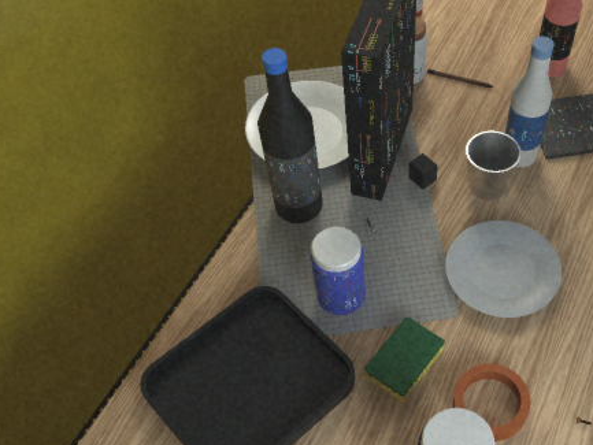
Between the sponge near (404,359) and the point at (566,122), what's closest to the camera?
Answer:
The sponge near (404,359)
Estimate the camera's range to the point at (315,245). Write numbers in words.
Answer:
Nine hundred sixty-seven millimetres
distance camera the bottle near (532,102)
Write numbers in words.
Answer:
One thousand sixty-four millimetres
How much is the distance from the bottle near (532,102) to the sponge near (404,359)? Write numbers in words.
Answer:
Four hundred twenty-nine millimetres
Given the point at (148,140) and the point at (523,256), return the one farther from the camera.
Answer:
The point at (148,140)
